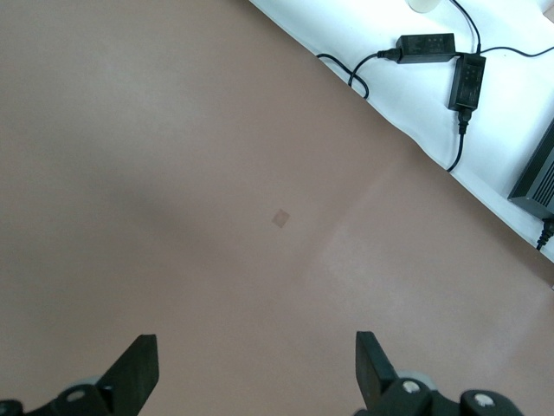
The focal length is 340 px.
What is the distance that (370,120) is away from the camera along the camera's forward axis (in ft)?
2.153

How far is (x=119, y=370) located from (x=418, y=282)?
622 millimetres

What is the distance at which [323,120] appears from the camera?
2.140ft

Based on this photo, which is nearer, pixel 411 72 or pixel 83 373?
pixel 83 373

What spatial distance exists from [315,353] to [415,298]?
21.7 cm

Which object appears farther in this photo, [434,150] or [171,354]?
[434,150]

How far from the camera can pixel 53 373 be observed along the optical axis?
1.988 feet

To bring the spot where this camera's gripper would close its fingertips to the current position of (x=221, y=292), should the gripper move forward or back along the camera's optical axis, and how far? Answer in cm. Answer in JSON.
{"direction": "forward", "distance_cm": 46.3}

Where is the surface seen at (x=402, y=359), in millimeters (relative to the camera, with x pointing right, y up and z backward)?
(235, -281, -635)

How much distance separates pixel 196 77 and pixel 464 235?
60.6 centimetres

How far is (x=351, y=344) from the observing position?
632 mm

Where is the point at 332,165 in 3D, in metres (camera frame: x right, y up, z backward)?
(0.103, 0.088, -0.648)

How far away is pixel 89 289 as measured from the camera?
61.7 centimetres

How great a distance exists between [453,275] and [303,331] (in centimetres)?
31.0

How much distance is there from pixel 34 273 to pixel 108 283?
0.137 m

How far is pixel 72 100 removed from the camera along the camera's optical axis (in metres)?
0.634

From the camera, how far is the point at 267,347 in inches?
24.64

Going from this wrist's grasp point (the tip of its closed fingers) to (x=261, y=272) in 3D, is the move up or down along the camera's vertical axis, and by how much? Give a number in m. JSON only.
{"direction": "down", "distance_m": 0.052}

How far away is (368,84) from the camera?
661 millimetres

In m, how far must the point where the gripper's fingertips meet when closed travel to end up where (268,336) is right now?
0.494

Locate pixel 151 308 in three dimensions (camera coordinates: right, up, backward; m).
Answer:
(-0.239, -0.179, -0.621)

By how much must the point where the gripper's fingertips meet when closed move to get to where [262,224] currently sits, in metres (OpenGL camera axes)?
(-0.022, 0.039, -0.473)

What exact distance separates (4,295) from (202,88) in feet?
1.737

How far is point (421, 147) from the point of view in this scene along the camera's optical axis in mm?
658

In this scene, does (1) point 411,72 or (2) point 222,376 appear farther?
(1) point 411,72
